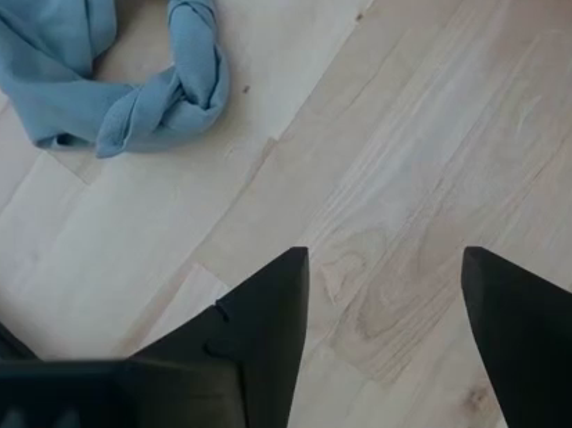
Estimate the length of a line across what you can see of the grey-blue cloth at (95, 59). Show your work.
Real span ≈ 12.8 cm
Endpoints: (0, 88), (215, 24)
Span in the image = √((215 - 0)² + (88 - 24)²) = 224 px
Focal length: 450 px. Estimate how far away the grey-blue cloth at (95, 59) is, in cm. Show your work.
Depth = focal length × real span / span in the image = 450 × 12.8 / 224 = 25.7 cm
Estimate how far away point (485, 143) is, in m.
0.258
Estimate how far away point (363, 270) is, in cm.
26.5
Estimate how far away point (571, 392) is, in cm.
6.3
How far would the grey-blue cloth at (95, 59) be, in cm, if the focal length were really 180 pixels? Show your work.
Depth = focal length × real span / span in the image = 180 × 12.8 / 224 = 10.3 cm
